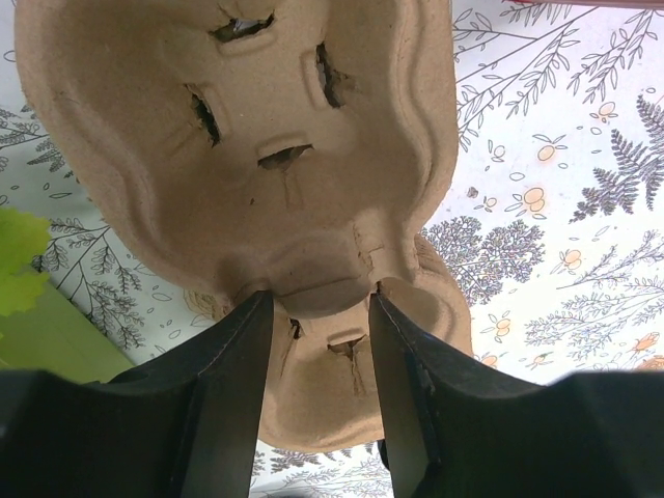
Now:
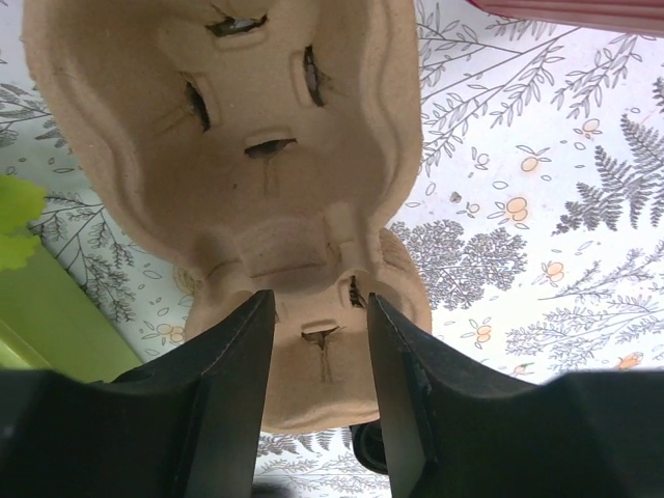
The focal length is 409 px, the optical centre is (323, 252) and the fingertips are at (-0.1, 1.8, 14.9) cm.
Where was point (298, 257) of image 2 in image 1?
[331, 272]
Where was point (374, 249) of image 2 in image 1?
[409, 255]
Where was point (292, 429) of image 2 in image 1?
[329, 446]
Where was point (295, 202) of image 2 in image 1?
[322, 213]
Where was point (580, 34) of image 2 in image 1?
[596, 15]
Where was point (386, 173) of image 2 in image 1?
[420, 174]
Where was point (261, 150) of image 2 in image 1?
[276, 160]
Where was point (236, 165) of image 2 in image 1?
[250, 178]
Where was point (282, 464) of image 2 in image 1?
[304, 475]
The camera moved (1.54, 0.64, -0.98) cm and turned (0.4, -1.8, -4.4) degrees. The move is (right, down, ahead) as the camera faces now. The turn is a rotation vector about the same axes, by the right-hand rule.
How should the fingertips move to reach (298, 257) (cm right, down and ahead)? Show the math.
In image 1: (331, 272)
Lens distortion: small
Corrected for the turn = (331, 272) rotated by (-0.4, 1.8, 4.4) degrees = (342, 276)
Disparity in x = 342 - 298 = 44 px
Pixels from centre = 342 - 323 = 19 px
Depth = (focal length · move right - pixels from centre · move ahead) / disparity = (409 · 1.54 - 19 · (-0.98)) / 44 = (629.86 - (-18.62)) / 44 = 648.48 / 44 = 14.7 cm
Right of the camera = (x - centre x) · depth / focal length = (298 - 323) · 14.7 / 409 = -0.9 cm
Down from the camera = (y - centre y) · depth / focal length = (257 - 252) · 14.7 / 409 = 0.2 cm
Offset = (right, down, depth) - fingertips = (-0.9, 0.2, 14.7) - (-0.1, 1.8, 14.9) = (-0.8, -1.6, -0.2) cm
Between the fingers? maybe
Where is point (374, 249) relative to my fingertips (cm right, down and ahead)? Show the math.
In image 1: (409, 255)
Lens distortion: small
Corrected for the turn = (409, 255) rotated by (-0.4, 1.8, 4.4) degrees = (422, 265)
Disparity in x = 422 - 374 = 48 px
Pixels from centre = 422 - 323 = 99 px
Depth = (focal length · move right - pixels from centre · move ahead) / disparity = (409 · 1.54 - 99 · (-0.98)) / 48 = (629.86 - (-97.02)) / 48 = 726.88 / 48 = 15.1 cm
Right of the camera = (x - centre x) · depth / focal length = (374 - 323) · 15.1 / 409 = 1.9 cm
Down from the camera = (y - centre y) · depth / focal length = (249 - 252) · 15.1 / 409 = -0.1 cm
Offset = (right, down, depth) - fingertips = (1.9, -0.1, 15.1) - (-0.1, 1.8, 14.9) = (2.0, -1.9, 0.2) cm
Between the fingers? no
